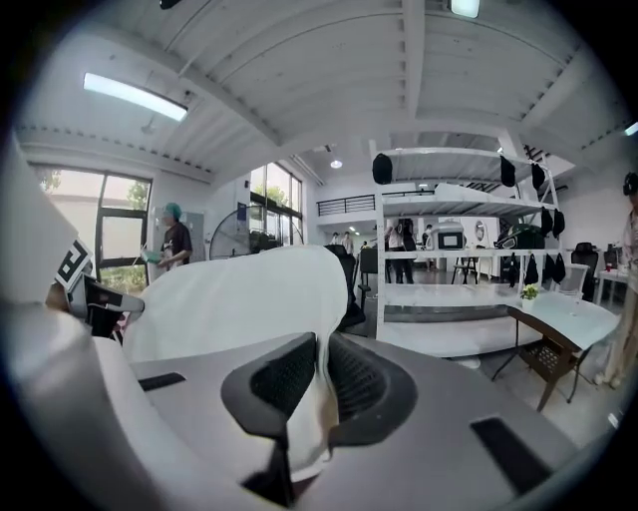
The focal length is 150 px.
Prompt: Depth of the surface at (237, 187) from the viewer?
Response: 11.8 feet

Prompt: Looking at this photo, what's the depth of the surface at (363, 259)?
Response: 8.2 feet

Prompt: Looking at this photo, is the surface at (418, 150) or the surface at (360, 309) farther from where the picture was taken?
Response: the surface at (360, 309)

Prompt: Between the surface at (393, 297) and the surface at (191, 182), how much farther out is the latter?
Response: 4.0 feet

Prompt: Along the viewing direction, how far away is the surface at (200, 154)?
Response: 6.8 feet

